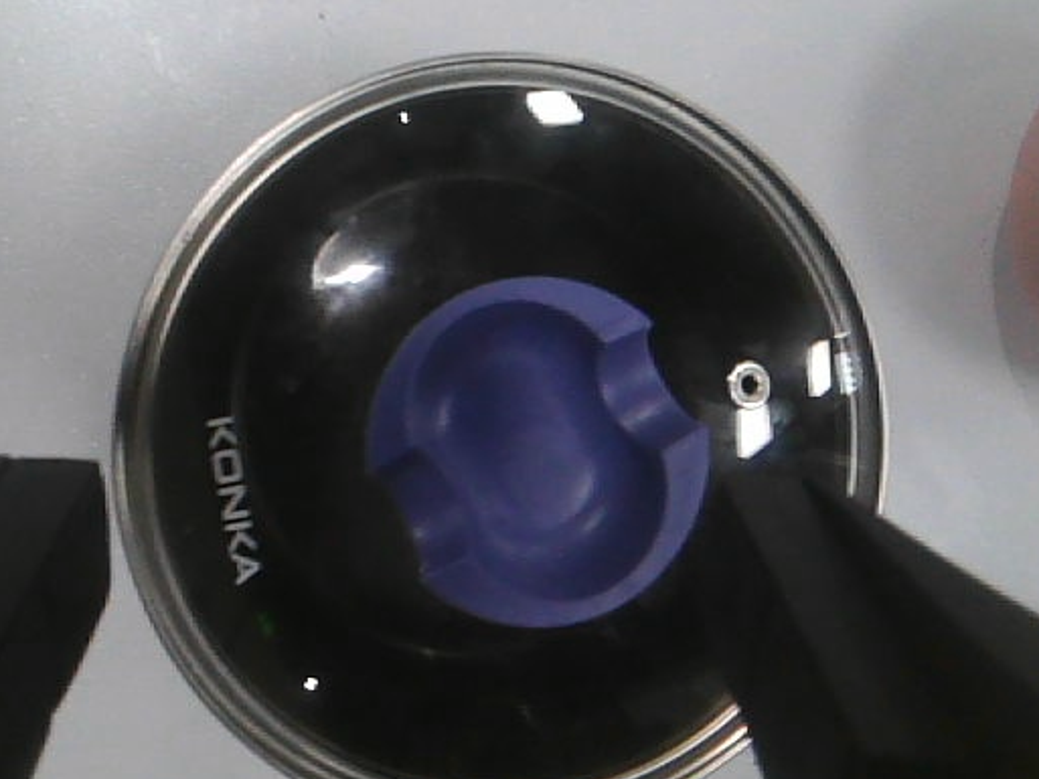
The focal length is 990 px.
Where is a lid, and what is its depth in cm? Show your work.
Pixel: (555, 725)
Edge pixels: (300, 777), (676, 99)
Span in the image = √((676 − 300)² + (777 − 99)²) = 775 px
Physical span ≈ 17.1 cm
Distance = focal length × physical span / span in the image = 990 × 17.1 / 775 = 21.8 cm
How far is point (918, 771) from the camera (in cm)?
7.0
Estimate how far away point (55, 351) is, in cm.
30.8
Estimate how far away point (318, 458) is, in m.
0.29
